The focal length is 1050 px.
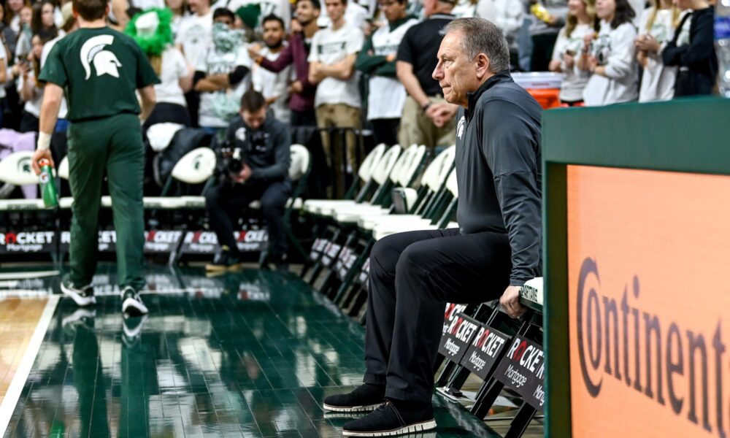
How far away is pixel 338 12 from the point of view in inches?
392

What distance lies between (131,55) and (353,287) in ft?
7.35

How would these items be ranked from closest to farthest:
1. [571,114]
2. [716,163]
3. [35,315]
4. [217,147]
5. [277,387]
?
1. [716,163]
2. [571,114]
3. [277,387]
4. [35,315]
5. [217,147]

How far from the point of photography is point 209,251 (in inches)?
378

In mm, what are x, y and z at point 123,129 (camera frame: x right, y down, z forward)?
(-1534, -567, 6652)

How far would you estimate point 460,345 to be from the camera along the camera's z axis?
464cm

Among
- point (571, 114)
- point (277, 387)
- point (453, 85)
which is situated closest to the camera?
point (571, 114)

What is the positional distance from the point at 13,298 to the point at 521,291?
500 centimetres

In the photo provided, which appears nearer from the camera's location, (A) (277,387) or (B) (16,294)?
(A) (277,387)

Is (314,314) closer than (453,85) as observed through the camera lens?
No

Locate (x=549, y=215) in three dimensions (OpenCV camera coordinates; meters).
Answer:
(0.50, -0.01, 2.84)

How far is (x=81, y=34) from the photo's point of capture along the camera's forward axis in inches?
260

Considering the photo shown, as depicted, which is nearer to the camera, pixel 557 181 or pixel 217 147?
pixel 557 181

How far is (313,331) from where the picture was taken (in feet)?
20.3

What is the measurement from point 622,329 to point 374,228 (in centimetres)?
400

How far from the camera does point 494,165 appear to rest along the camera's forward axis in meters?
3.65

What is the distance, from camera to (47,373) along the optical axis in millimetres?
5082

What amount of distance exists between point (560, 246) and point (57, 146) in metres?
8.12

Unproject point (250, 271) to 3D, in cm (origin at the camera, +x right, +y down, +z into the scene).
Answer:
(-99, 45, 900)

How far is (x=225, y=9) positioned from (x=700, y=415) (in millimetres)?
9354

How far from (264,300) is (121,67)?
1912 mm

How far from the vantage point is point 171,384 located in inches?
189

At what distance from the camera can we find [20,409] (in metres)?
4.34
